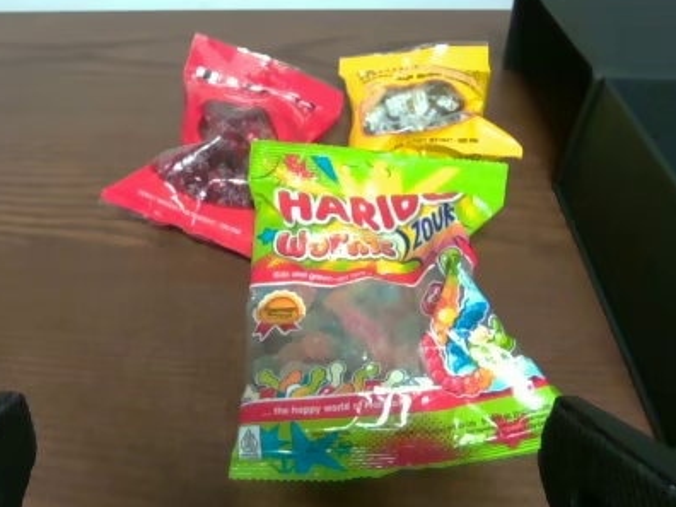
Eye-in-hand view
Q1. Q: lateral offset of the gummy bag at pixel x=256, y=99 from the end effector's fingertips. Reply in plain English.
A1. 16 mm left, approximately.

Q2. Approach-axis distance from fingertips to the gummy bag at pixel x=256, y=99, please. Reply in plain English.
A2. The gummy bag at pixel x=256, y=99: 289 mm.

